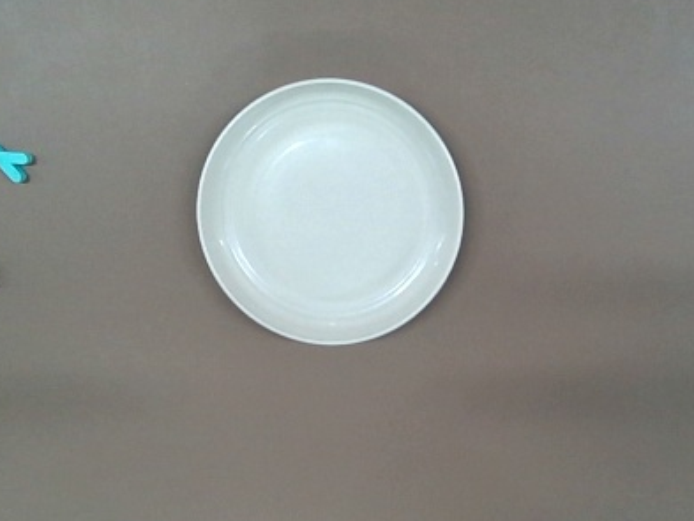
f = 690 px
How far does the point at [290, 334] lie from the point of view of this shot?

I'd estimate 535 millimeters.

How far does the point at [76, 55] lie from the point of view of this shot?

I'd estimate 524 millimeters.

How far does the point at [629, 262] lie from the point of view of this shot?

I'd estimate 533 millimeters.

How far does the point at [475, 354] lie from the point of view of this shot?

I'd estimate 552 millimeters.

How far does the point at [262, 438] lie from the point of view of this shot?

I'd estimate 576 millimeters.

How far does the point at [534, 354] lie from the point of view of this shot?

I'd estimate 550 millimeters.

